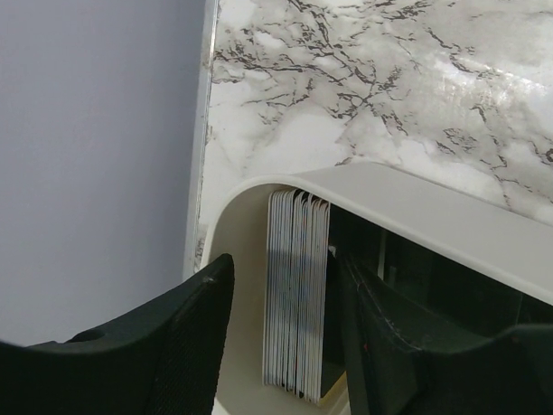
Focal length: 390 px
(1) Does the point at [1, 30] appear deeper in the image than the point at [195, 396]? True or false?
Solution: True.
(2) Does the point at [183, 232] appear deeper in the image than the point at [430, 233]? True or false?
Solution: True.
(3) Does the point at [72, 126] appear deeper in the image than the point at [373, 89]? True or false?
Solution: True.
(4) From this vantage point, how far off is the point at [313, 223]?
Solution: 5.5 inches.
(5) How far does the point at [183, 232] sit from the point at [72, 126]?
Solution: 4.5 inches.
(6) In the actual world, the point at [430, 233] is how far from the point at [373, 89]?
Solution: 3.7 inches.
(7) Determine the distance from the point at [313, 223] to the point at [1, 30].
Solution: 6.4 inches.
